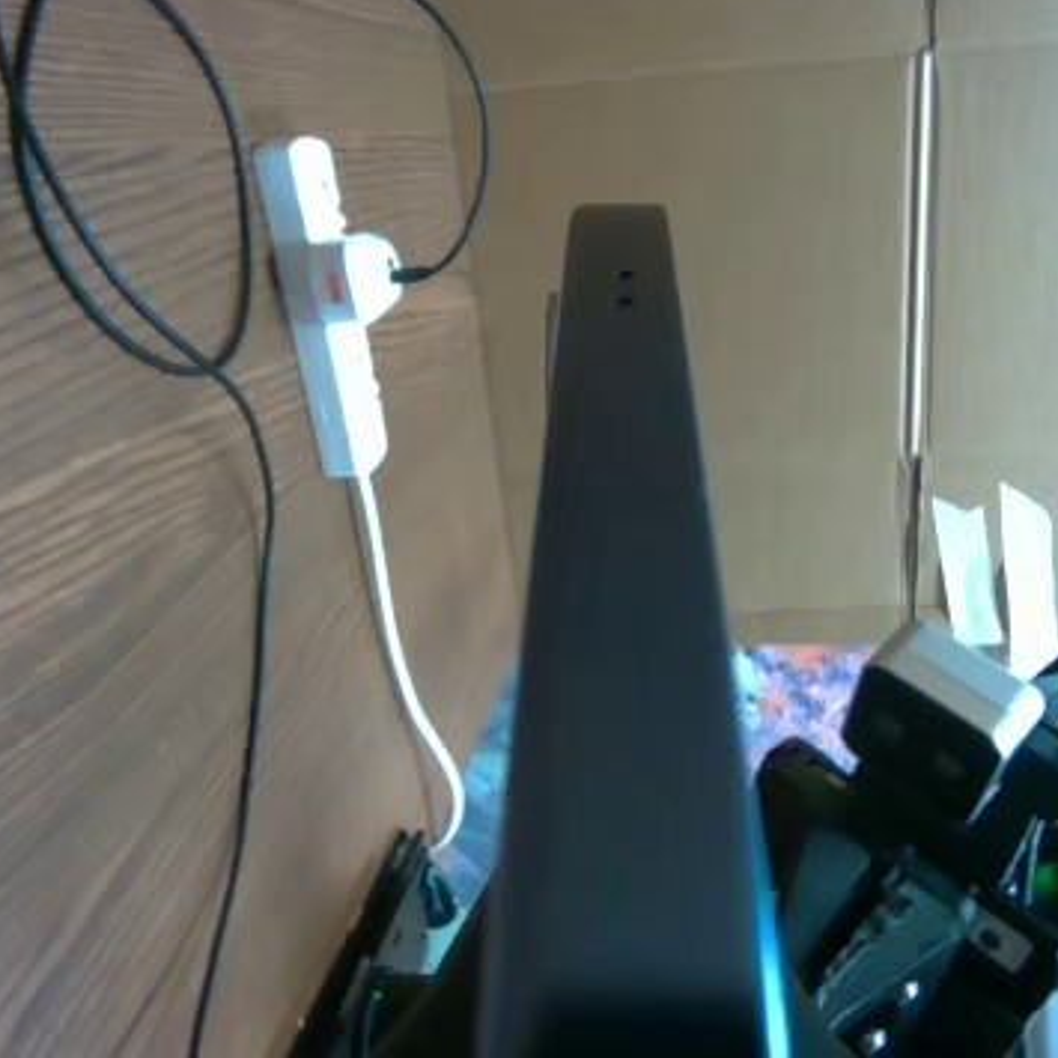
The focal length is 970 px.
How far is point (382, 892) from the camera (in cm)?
66.7
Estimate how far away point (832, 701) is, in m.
1.127
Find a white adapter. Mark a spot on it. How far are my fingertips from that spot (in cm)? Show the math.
Where the fingertips would meet: at (625, 866), depth ≈ 9.5 cm
White adapter: at (338, 266), depth ≈ 56.1 cm
Ahead = object depth - fingertip depth = 56.1 - 9.5 = 46.6 cm
Right of the fingertips ≈ -17.1 cm
Down from the fingertips ≈ -18.3 cm
Total distance = sqrt(ahead^2 + right^2 + down^2) = sqrt(46.6^2 + (-17.1)^2 + (-18.3)^2) = 52.9 cm
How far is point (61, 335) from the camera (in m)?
0.394
